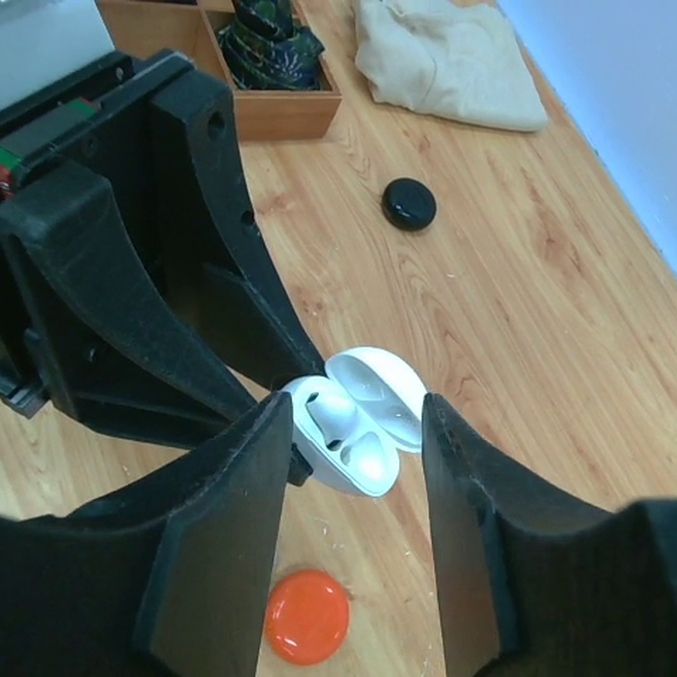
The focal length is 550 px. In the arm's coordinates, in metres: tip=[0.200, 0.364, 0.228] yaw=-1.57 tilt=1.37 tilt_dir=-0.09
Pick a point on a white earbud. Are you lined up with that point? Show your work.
White earbud: at (334, 412)
Going straight down, the gripper lands at: (321, 435)
Error right in the image ≈ 0.003 m
Error up in the image ≈ 0.007 m
Image right, in the arm's axes = (cos(yaw), sin(yaw)) = (cos(-1.57), sin(-1.57)) = (0.001, -1.000)
Image up, in the arm's axes = (-sin(yaw), cos(yaw)) = (1.000, 0.001)
Move = error right * image right + error up * image up = 0.003 * (0.001, -1.000) + 0.007 * (1.000, 0.001) = (0.007, -0.003) m
Target = tip + move = (0.200, 0.364) + (0.007, -0.003) = (0.207, 0.361) m
Distance to move = sqrt(0.007^2 + (-0.003)^2) = 0.008 m
Lined up (within 0.02 m)? 0.008 < 0.02, so yes
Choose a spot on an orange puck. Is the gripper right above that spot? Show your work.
Orange puck: at (306, 617)
Going straight down, the gripper lands at: (321, 435)
Error right in the image ≈ 0.052 m, ignoring height (the point only appears left of the landing spot because of the viewpoint)
Error up in the image ≈ -0.050 m
Image right, in the arm's axes = (cos(yaw), sin(yaw)) = (cos(-1.57), sin(-1.57)) = (0.001, -1.000)
Image up, in the arm's axes = (-sin(yaw), cos(yaw)) = (1.000, 0.001)
Move = error right * image right + error up * image up = 0.052 * (0.001, -1.000) + (-0.050) * (1.000, 0.001) = (-0.050, -0.052) m
Target = tip + move = (0.200, 0.364) + (-0.050, -0.052) = (0.150, 0.312) m
Distance to move = sqrt((-0.050)^2 + (-0.052)^2) = 0.072 m
Lined up (within 0.02 m)? 0.072 >= 0.02, so no
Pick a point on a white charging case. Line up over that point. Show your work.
White charging case: at (373, 377)
Going straight down, the gripper lands at: (321, 435)
Error right in the image ≈ 0.013 m
Error up in the image ≈ 0.018 m
Image right, in the arm's axes = (cos(yaw), sin(yaw)) = (cos(-1.57), sin(-1.57)) = (0.001, -1.000)
Image up, in the arm's axes = (-sin(yaw), cos(yaw)) = (1.000, 0.001)
Move = error right * image right + error up * image up = 0.013 * (0.001, -1.000) + 0.018 * (1.000, 0.001) = (0.018, -0.013) m
Target = tip + move = (0.200, 0.364) + (0.018, -0.013) = (0.218, 0.351) m
Distance to move = sqrt(0.018^2 + (-0.013)^2) = 0.022 m
Lined up already (within 0.02 m)? 0.022 >= 0.02, so no
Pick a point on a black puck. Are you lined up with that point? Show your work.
Black puck: at (409, 205)
Going straight down, the gripper lands at: (321, 435)
Error right in the image ≈ 0.119 m
Error up in the image ≈ 0.261 m
Image right, in the arm's axes = (cos(yaw), sin(yaw)) = (cos(-1.57), sin(-1.57)) = (0.001, -1.000)
Image up, in the arm's axes = (-sin(yaw), cos(yaw)) = (1.000, 0.001)
Move = error right * image right + error up * image up = 0.119 * (0.001, -1.000) + 0.261 * (1.000, 0.001) = (0.261, -0.119) m
Target = tip + move = (0.200, 0.364) + (0.261, -0.119) = (0.461, 0.245) m
Distance to move = sqrt(0.261^2 + (-0.119)^2) = 0.287 m
Lined up (within 0.02 m)? 0.287 >= 0.02, so no
